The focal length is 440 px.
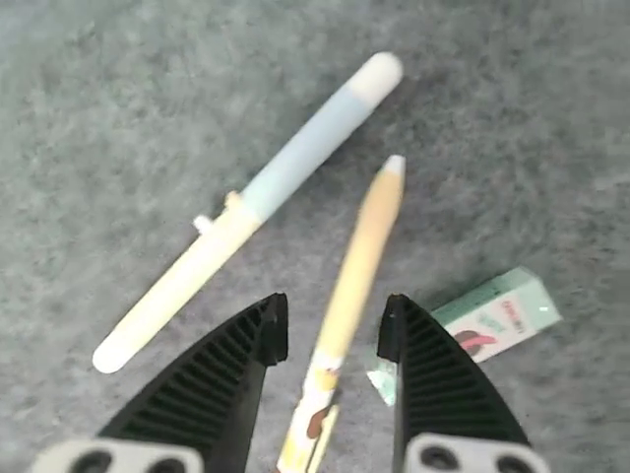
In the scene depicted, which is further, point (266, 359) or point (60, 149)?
point (60, 149)

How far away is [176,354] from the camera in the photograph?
0.167m

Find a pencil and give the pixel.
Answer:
(360, 246)

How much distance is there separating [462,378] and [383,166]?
0.076m

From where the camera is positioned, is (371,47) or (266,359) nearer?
(266,359)

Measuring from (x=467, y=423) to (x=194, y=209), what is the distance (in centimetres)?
11.2

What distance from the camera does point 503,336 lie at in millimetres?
142

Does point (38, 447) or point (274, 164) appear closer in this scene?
point (274, 164)

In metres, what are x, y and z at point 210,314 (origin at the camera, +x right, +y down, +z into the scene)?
(-0.042, 0.028, 0.162)

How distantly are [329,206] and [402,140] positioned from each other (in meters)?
0.032

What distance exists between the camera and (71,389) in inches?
6.77

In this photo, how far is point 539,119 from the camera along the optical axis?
14.1 centimetres

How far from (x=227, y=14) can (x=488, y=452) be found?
14.1 centimetres

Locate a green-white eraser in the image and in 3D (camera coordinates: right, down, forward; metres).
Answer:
[493,320], at (0.054, 0.026, 0.141)

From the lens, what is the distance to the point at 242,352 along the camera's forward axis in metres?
0.106

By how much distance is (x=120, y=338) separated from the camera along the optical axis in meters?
0.159

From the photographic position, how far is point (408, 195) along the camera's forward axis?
148 millimetres

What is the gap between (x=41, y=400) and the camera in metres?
0.174

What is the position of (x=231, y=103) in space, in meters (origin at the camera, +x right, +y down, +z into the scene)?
(-0.031, -0.045, 0.149)
